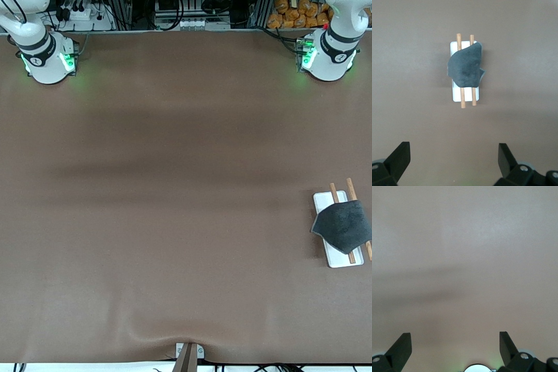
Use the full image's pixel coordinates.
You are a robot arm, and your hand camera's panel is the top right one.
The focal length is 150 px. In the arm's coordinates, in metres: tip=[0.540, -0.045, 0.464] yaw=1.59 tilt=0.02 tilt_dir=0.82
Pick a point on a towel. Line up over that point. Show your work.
Towel: pixel (465, 69)
Spot straight below the gripper: (460, 98)
Offset right in the picture ≈ 0.021 m
Offset up in the picture ≈ 0.108 m
Picture right, in the arm's axes = (cos(yaw), sin(yaw)) = (cos(1.59), sin(1.59)) = (-0.019, 1.000)
Picture up, in the arm's axes = (-sin(yaw), cos(yaw)) = (-1.000, -0.019)
Move = offset right × picture right + offset up × picture up = 0.021 × (-0.019, 1.000) + 0.108 × (-1.000, -0.019) = (-0.108, 0.019) m
Target = tip + move = (0.540, -0.045) + (-0.108, 0.019) = (0.432, -0.026) m
Distance to move = √((-0.108)² + 0.019²) = 0.110 m
Lined up to begin with (within 0.02 m)? 0.110 ≥ 0.02, so no
